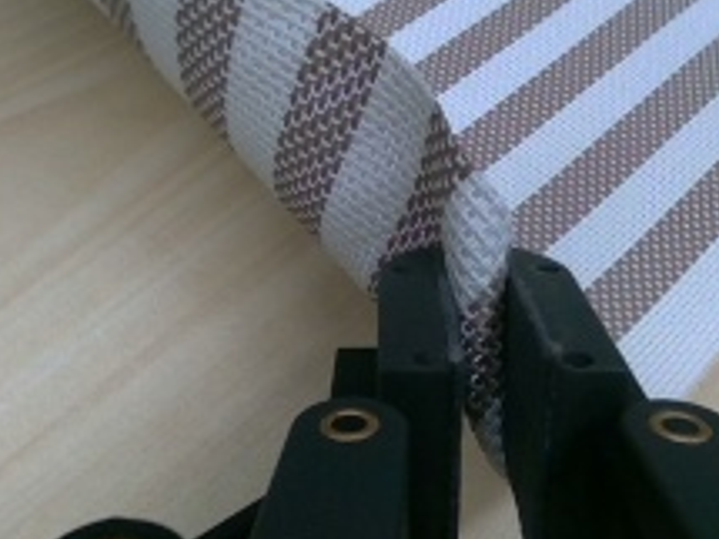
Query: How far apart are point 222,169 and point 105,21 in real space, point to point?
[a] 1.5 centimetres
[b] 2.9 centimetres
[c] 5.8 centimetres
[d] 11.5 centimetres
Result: c
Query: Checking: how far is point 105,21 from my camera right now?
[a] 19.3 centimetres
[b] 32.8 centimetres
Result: a
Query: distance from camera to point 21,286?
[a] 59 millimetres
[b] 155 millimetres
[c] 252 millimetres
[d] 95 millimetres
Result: b
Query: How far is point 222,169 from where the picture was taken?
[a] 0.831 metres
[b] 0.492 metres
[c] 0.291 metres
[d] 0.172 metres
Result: d
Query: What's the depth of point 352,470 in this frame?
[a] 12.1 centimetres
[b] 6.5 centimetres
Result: b
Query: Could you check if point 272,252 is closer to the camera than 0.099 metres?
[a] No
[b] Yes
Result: a
